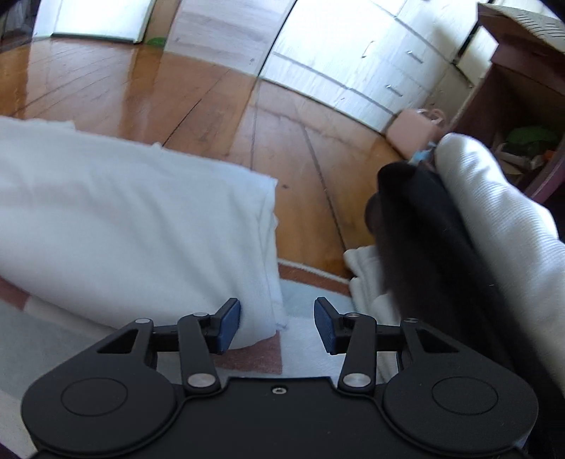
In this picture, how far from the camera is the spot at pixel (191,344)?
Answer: Roughly 7.4 cm
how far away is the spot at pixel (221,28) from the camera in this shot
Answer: Roughly 84.3 cm
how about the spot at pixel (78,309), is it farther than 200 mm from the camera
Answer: No
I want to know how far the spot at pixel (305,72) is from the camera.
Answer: Roughly 106.4 cm
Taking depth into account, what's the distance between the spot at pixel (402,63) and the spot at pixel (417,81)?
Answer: Roughly 14.2 cm
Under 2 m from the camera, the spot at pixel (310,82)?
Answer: Yes
